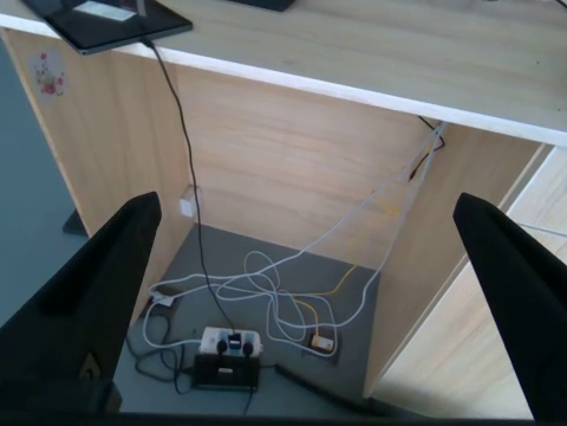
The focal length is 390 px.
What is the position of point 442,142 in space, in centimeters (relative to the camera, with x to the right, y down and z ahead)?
(38.5, -16.9, 94.0)

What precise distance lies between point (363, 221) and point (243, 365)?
575mm

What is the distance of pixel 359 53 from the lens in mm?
535

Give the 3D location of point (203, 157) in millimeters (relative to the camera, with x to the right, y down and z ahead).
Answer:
(-248, -170, 1223)

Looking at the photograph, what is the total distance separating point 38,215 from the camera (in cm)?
150.9

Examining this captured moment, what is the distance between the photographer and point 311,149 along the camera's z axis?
3.633 ft

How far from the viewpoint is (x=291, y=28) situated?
1.872ft

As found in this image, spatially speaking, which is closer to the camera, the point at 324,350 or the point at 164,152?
the point at 164,152

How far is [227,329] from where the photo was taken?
4.061 ft

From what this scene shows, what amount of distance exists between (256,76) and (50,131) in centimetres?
44.9

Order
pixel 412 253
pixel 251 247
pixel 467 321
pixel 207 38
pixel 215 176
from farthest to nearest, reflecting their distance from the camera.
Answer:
1. pixel 251 247
2. pixel 215 176
3. pixel 412 253
4. pixel 467 321
5. pixel 207 38

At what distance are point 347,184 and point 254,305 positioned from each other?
516 mm

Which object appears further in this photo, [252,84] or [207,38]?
[252,84]

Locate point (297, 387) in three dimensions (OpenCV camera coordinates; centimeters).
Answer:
(4.2, 52.2, 114.9)

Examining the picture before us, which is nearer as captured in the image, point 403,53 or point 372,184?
point 403,53

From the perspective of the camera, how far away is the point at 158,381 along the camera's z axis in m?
1.143

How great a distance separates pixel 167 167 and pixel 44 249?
663 mm

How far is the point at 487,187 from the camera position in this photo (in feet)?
2.043

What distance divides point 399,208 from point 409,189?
0.264ft

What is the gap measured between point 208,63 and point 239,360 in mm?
917

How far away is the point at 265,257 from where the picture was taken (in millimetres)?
1416

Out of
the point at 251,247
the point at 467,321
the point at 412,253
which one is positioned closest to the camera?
the point at 467,321

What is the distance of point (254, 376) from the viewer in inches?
44.55
